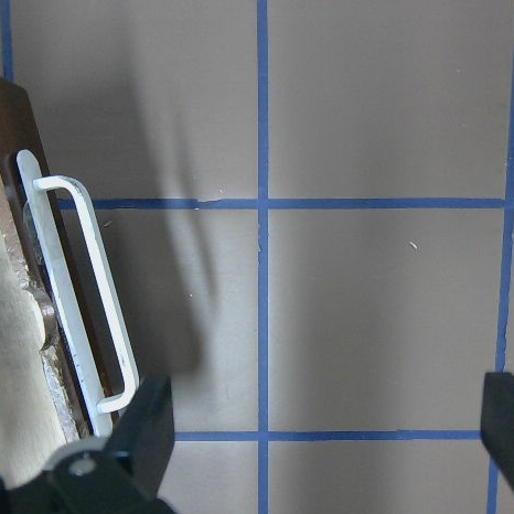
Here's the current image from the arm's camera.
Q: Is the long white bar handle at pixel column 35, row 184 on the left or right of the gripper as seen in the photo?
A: left
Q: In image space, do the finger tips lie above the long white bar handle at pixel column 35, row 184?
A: no
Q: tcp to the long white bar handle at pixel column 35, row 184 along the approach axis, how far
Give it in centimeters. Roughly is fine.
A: 20 centimeters
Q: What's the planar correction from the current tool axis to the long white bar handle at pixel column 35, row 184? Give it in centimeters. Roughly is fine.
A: left: 18 centimeters, then up: 5 centimeters
